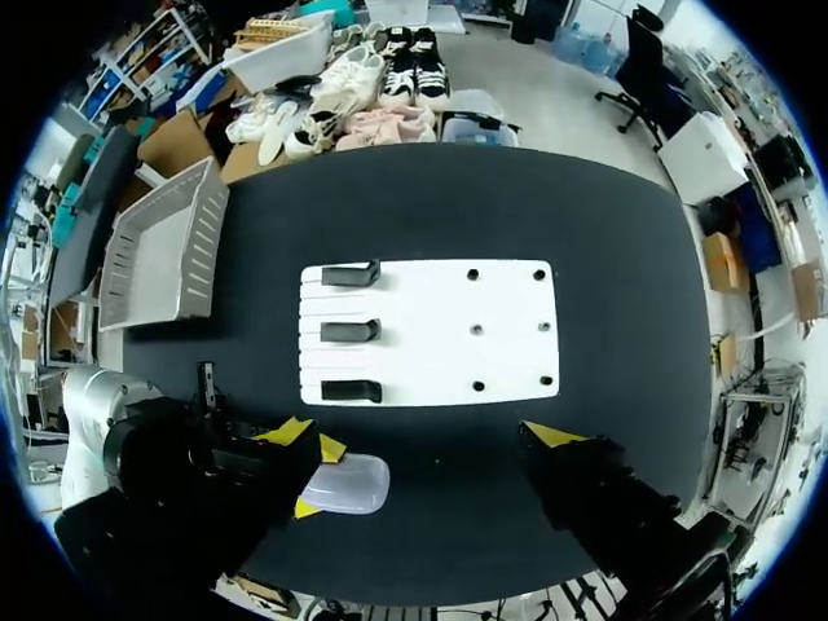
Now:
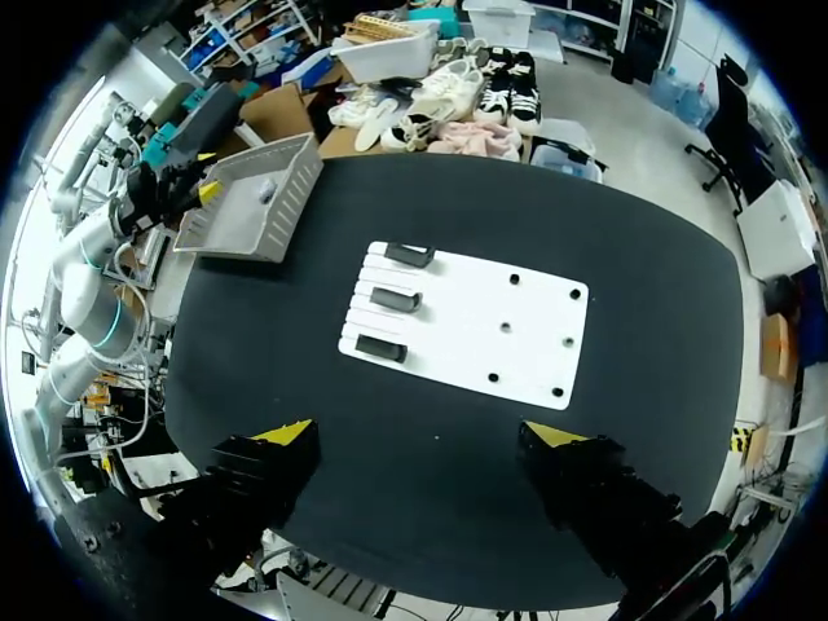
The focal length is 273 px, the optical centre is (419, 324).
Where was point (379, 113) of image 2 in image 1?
[279, 119]
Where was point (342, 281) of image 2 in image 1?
[283, 323]
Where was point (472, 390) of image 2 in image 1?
[460, 404]
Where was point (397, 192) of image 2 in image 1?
[318, 204]
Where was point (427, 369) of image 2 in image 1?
[405, 397]
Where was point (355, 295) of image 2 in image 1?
[301, 336]
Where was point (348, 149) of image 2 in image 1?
[252, 166]
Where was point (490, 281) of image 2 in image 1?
[447, 282]
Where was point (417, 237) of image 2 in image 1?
[353, 252]
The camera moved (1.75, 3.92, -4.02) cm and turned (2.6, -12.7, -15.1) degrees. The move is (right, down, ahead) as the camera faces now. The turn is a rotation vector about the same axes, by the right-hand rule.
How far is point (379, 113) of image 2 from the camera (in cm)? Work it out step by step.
In image 1: (279, 119)
Lens distortion: too large to triangulate
Depth ≈ 69.9 cm
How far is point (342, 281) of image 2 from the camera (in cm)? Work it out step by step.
In image 1: (283, 323)
Lens distortion: too large to triangulate
Depth ≈ 37.8 cm
